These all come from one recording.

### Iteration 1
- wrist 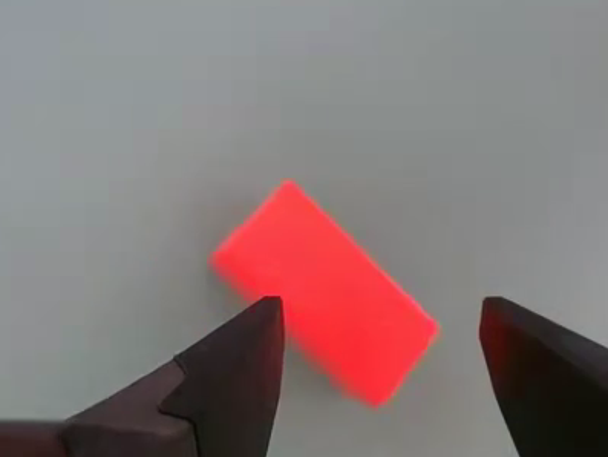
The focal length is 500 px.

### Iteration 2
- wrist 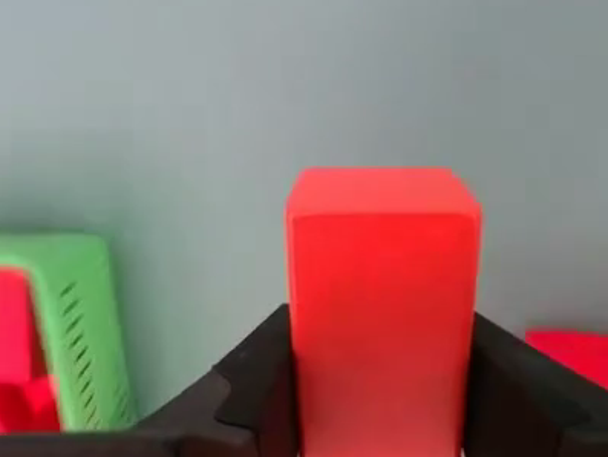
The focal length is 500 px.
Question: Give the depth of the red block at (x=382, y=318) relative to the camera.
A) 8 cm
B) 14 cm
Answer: A)

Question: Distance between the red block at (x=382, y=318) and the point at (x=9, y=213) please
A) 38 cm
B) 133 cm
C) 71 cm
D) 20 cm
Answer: D)

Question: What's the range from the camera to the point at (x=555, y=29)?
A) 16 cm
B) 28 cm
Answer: A)

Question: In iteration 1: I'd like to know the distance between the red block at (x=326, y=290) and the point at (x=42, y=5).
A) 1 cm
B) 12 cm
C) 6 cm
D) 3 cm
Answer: B)

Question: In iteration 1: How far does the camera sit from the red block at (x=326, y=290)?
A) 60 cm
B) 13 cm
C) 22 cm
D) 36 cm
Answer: B)

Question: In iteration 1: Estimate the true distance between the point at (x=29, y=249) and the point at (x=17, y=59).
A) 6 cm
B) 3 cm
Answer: A)

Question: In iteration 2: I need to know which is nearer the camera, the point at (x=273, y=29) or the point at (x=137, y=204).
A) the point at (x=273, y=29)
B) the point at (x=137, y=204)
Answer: A)

